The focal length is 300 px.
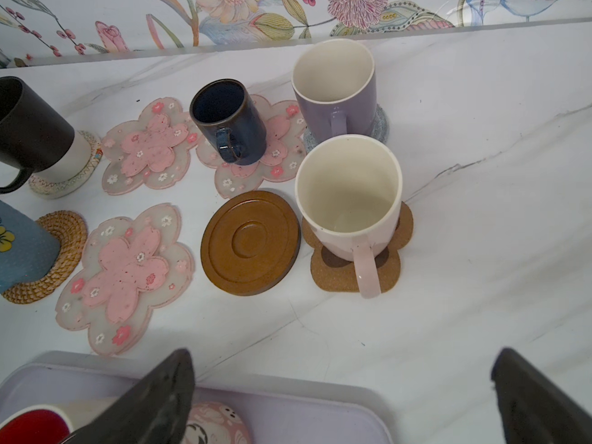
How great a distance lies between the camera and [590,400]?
0.216 m

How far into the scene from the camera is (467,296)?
26.7 centimetres

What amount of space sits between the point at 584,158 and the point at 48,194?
2.163 feet

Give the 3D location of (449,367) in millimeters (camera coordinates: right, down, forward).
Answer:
(131, 115, 253)

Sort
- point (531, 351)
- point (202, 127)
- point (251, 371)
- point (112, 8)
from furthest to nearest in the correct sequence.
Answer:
point (112, 8) > point (202, 127) > point (251, 371) > point (531, 351)

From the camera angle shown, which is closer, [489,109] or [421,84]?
[489,109]

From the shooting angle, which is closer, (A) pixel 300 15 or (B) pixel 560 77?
(B) pixel 560 77

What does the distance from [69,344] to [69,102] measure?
0.378 metres

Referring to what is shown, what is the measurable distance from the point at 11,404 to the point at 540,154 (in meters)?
0.586

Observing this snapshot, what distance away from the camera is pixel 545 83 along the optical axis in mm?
320

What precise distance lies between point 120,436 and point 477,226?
12.09 inches

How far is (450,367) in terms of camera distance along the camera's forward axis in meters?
0.253

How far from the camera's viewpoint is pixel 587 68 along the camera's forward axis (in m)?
0.311

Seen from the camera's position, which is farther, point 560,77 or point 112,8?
point 112,8

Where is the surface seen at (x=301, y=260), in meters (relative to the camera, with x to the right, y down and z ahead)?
(0.008, 0.036, 0.327)

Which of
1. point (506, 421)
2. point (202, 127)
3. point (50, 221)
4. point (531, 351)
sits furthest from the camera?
point (50, 221)

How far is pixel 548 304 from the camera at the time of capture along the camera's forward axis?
0.245m

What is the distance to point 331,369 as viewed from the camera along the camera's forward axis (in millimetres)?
280

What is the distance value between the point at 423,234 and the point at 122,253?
1.122 feet

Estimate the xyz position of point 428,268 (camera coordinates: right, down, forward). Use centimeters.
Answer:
(13.0, 4.2, 28.5)

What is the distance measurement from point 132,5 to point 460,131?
21.77 inches

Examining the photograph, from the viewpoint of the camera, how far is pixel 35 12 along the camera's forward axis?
1.874ft

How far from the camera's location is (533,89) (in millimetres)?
322
